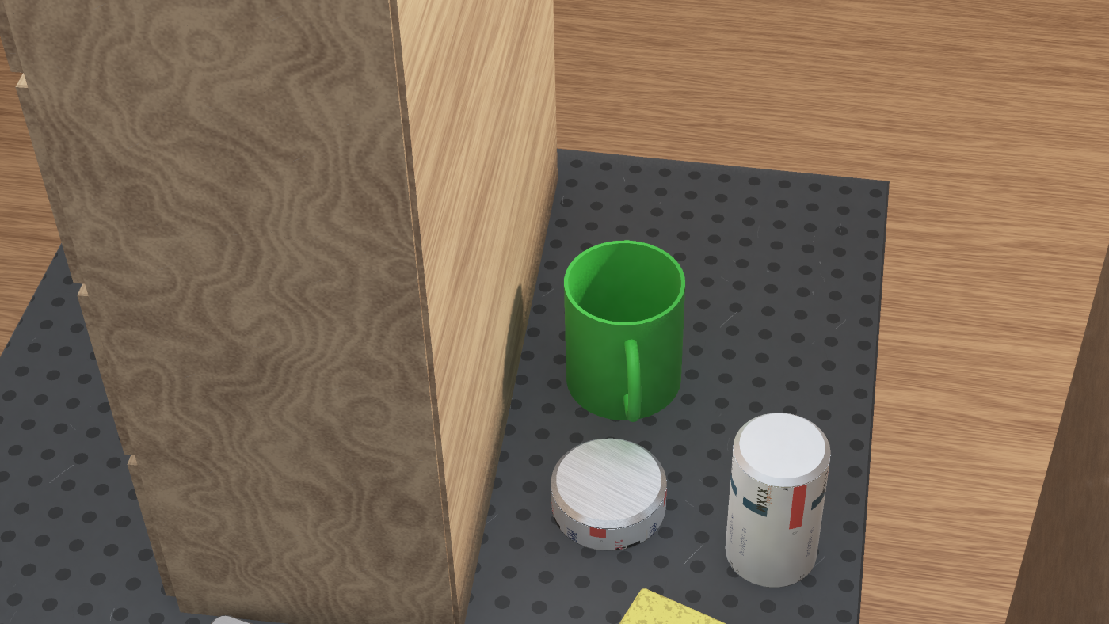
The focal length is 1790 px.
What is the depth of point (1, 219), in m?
2.622
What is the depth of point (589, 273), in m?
1.395
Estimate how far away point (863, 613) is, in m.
2.105
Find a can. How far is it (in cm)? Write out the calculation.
Location: (608, 494)
Edges: (551, 494), (665, 494)
Apparent size = 665 - 551 = 114 px
Actual size ≈ 8.3 cm
Depth = focal length × actual size / apparent size = 1790 × 8.3 / 114 = 130.3 cm
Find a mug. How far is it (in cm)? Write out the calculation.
Location: (624, 352)
Edges: (624, 241), (624, 420)
Apparent size = 420 - 241 = 179 px
Actual size ≈ 13.9 cm
Depth = focal length × actual size / apparent size = 1790 × 13.9 / 179 = 139.0 cm
